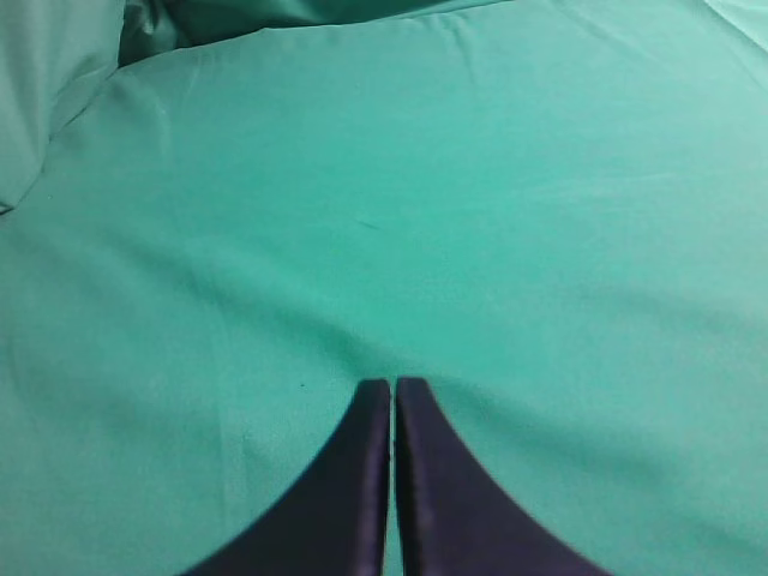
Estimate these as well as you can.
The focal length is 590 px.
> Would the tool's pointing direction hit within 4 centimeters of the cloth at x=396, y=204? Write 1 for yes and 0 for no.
1
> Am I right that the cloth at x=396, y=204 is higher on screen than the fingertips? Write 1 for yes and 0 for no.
1
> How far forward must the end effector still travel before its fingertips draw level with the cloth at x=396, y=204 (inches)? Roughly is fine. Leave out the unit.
10
